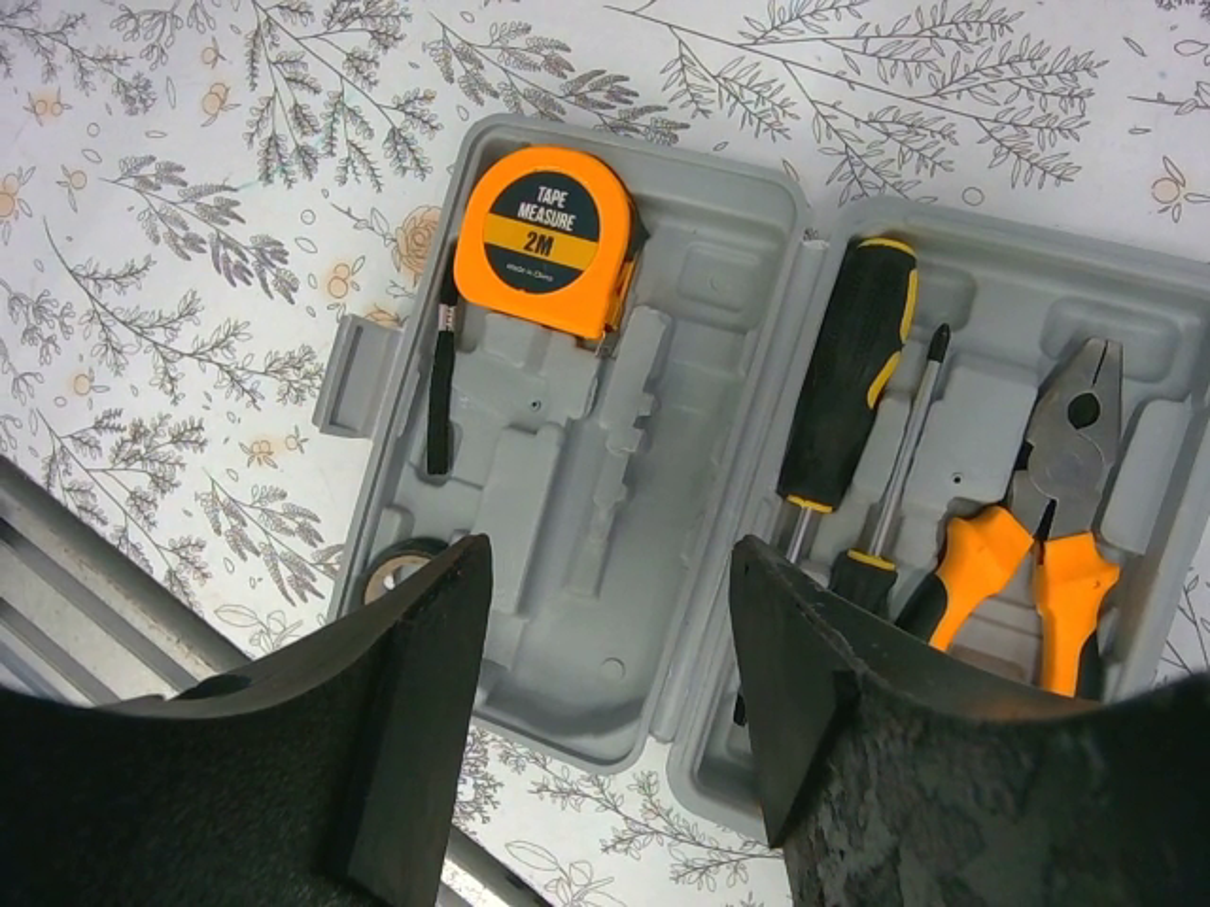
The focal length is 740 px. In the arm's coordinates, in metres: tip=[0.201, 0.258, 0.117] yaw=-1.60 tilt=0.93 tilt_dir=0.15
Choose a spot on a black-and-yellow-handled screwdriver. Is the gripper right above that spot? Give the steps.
Black-and-yellow-handled screwdriver: at (872, 307)
Going straight down, the gripper lands at: (685, 527)
Offset right in the image ≈ 0.059 m
Offset up in the image ≈ 0.066 m
Image right, in the arm's axes = (cos(yaw), sin(yaw)) = (cos(-1.60), sin(-1.60)) = (-0.029, -1.000)
Image up, in the arm's axes = (-sin(yaw), cos(yaw)) = (1.000, -0.029)
Move = offset right × image right + offset up × image up = 0.059 × (-0.029, -1.000) + 0.066 × (1.000, -0.029) = (0.064, -0.061) m
Goal = tip + move = (0.201, 0.258) + (0.064, -0.061) = (0.265, 0.197) m
Length of the move = √(0.064² + (-0.061)²) = 0.088 m
Lined up (within 0.02 m)? 0.088 ≥ 0.02, so no
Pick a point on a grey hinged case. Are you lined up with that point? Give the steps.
Grey hinged case: at (615, 477)
Going straight down, the gripper lands at: (685, 527)
Offset right in the image ≈ -0.022 m
Offset up in the image ≈ 0.017 m
Image right, in the arm's axes = (cos(yaw), sin(yaw)) = (cos(-1.60), sin(-1.60)) = (-0.029, -1.000)
Image up, in the arm's axes = (-sin(yaw), cos(yaw)) = (1.000, -0.029)
Move = offset right × image right + offset up × image up = -0.022 × (-0.029, -1.000) + 0.017 × (1.000, -0.029) = (0.018, 0.022) m
Goal = tip + move = (0.201, 0.258) + (0.018, 0.022) = (0.219, 0.280) m
Length of the move = √(0.018² + 0.022²) = 0.028 m
Lined up (within 0.02 m)? 0.028 ≥ 0.02, so no
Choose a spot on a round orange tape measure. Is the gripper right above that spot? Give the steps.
Round orange tape measure: at (553, 237)
Going straight down, the gripper lands at: (685, 527)
Offset right in the image ≈ -0.039 m
Offset up in the image ≈ 0.096 m
Image right, in the arm's axes = (cos(yaw), sin(yaw)) = (cos(-1.60), sin(-1.60)) = (-0.029, -1.000)
Image up, in the arm's axes = (-sin(yaw), cos(yaw)) = (1.000, -0.029)
Move = offset right × image right + offset up × image up = -0.039 × (-0.029, -1.000) + 0.096 × (1.000, -0.029) = (0.097, 0.036) m
Goal = tip + move = (0.201, 0.258) + (0.097, 0.036) = (0.298, 0.294) m
Length of the move = √(0.097² + 0.036²) = 0.103 m
Lined up (within 0.02 m)? 0.103 ≥ 0.02, so no
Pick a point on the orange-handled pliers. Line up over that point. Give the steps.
Orange-handled pliers: at (1072, 433)
Going straight down, the gripper lands at: (685, 527)
Offset right in the image ≈ 0.114 m
Offset up in the image ≈ 0.028 m
Image right, in the arm's axes = (cos(yaw), sin(yaw)) = (cos(-1.60), sin(-1.60)) = (-0.029, -1.000)
Image up, in the arm's axes = (-sin(yaw), cos(yaw)) = (1.000, -0.029)
Move = offset right × image right + offset up × image up = 0.114 × (-0.029, -1.000) + 0.028 × (1.000, -0.029) = (0.025, -0.115) m
Goal = tip + move = (0.201, 0.258) + (0.025, -0.115) = (0.226, 0.143) m
Length of the move = √(0.025² + (-0.115)²) = 0.118 m
Lined up before moving (within 0.02 m)? 0.118 ≥ 0.02, so no
